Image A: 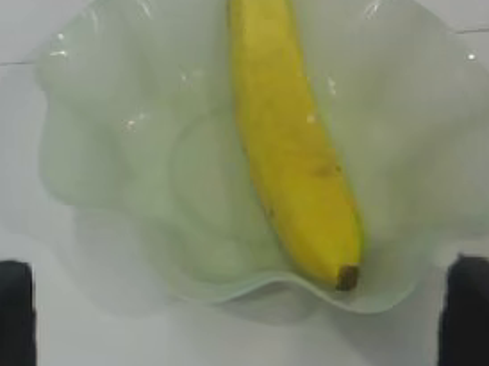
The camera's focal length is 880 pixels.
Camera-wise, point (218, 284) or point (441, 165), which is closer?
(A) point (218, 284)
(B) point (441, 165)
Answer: A
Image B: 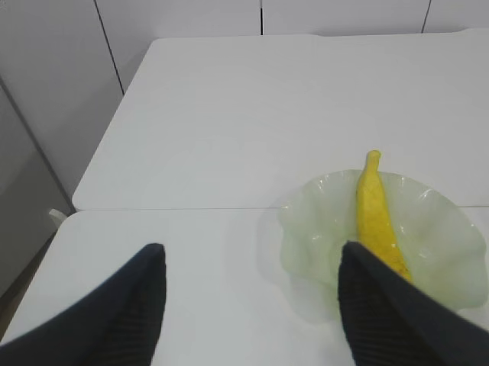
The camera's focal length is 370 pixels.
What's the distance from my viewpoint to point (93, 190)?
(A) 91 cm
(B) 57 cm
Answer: B
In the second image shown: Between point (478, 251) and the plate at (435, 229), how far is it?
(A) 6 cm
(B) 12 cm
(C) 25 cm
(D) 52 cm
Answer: A
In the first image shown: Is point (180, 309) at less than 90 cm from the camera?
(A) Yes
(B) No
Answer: A
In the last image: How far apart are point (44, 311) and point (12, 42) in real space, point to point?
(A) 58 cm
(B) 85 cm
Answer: B
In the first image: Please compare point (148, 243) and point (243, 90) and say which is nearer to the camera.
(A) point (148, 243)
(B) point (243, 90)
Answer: A
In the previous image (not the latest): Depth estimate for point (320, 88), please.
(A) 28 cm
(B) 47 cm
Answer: B
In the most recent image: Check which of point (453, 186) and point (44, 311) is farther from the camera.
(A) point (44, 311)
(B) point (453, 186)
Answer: B
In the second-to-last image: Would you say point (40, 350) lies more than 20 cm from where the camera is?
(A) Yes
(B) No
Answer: A
